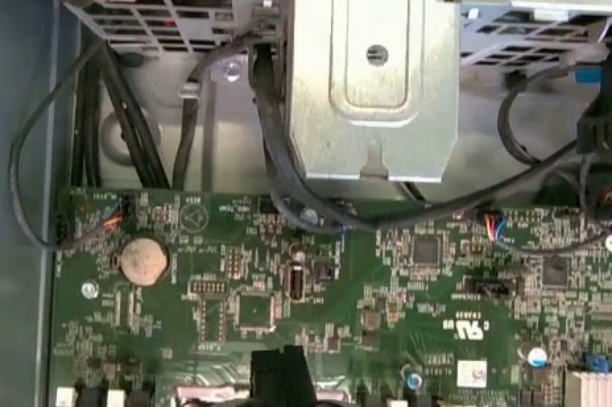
Input: What's the coin battery at x=144, y=256's width? Roughly is fine.
Output: about 2 centimeters
Input: which is deeper the coin battery at x=144, y=256 or the metal drive cage at x=371, y=32
Output: the coin battery
Input: What's the 3D distance the metal drive cage at x=371, y=32 to the coin battery at x=144, y=256? Roughly is fine.
Output: about 13 centimeters
